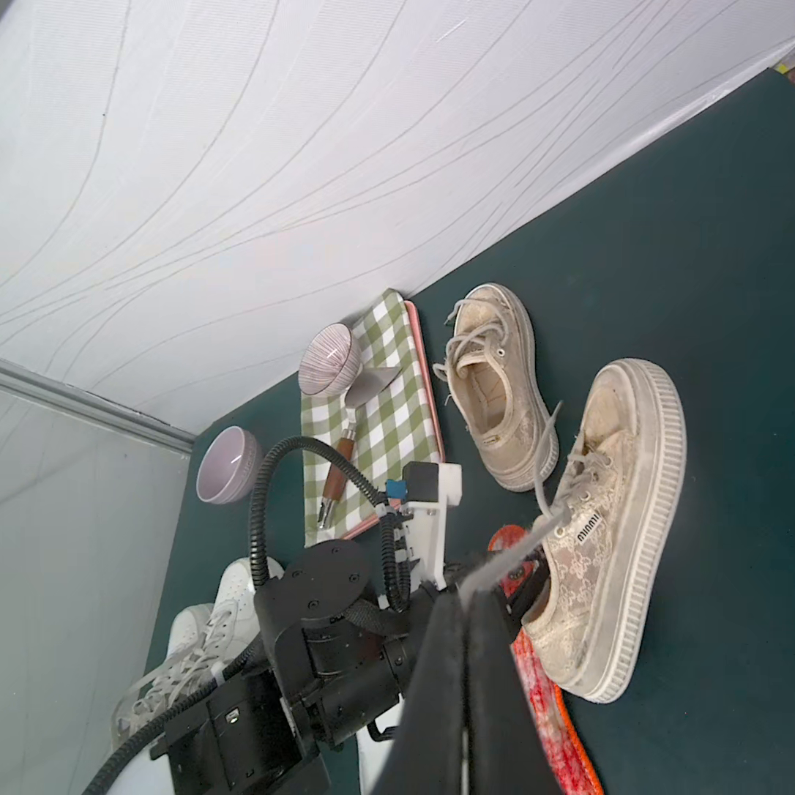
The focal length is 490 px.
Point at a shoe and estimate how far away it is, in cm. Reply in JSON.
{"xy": [488, 366], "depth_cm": 51.4}
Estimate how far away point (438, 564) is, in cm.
37.6
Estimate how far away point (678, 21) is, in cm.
53.0
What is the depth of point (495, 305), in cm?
58.0
